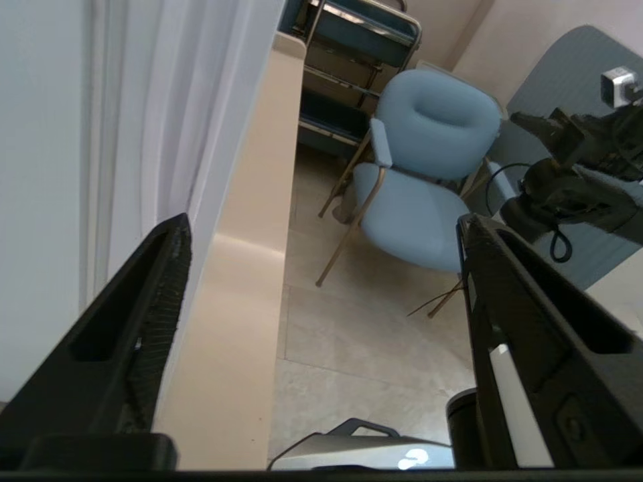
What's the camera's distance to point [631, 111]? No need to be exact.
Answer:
0.64m
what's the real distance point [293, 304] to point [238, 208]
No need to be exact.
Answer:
1.28m
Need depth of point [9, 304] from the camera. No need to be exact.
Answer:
0.19m
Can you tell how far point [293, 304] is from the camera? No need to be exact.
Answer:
1.75m
